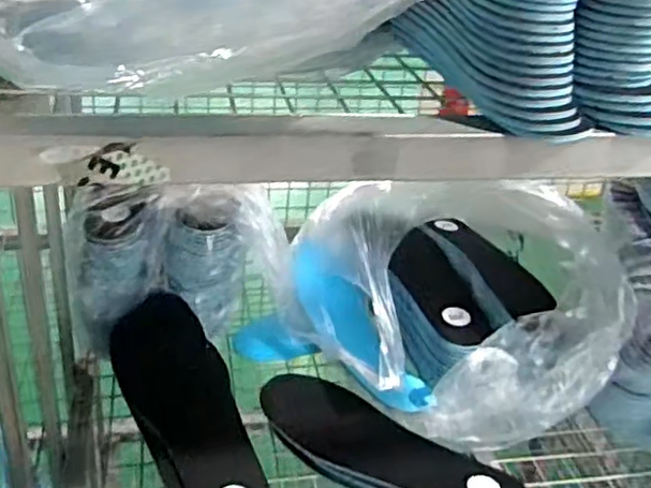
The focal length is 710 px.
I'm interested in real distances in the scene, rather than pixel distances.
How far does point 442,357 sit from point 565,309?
0.446ft

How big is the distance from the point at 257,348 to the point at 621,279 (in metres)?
0.35

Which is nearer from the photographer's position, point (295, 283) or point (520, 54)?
point (520, 54)

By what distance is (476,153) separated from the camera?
34.9 centimetres

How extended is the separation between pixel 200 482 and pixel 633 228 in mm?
491

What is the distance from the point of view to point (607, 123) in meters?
0.36

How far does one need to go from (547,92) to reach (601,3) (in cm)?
5.0

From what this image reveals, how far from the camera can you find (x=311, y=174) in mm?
336

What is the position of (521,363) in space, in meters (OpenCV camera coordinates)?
(0.184, 0.111, 0.686)

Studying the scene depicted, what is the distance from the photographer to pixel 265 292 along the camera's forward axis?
764 millimetres

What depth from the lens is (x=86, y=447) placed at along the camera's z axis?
652 millimetres

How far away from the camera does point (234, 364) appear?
2.407ft

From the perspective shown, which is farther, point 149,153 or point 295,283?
point 295,283

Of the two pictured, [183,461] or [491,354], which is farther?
[491,354]

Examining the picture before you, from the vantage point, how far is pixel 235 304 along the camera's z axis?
73.1 cm

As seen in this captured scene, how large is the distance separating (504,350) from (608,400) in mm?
104

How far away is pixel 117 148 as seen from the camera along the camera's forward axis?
12.16 inches

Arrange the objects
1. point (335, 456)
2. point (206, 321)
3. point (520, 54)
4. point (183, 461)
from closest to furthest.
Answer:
point (520, 54)
point (183, 461)
point (335, 456)
point (206, 321)

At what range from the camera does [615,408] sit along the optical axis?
68.1 cm

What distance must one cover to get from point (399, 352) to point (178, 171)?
38.0 centimetres

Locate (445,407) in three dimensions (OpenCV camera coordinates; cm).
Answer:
(11.1, 15.1, 68.0)

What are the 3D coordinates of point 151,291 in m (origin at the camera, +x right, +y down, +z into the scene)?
(-0.173, 0.047, 0.699)

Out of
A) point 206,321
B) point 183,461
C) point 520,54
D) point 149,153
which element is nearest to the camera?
point 149,153
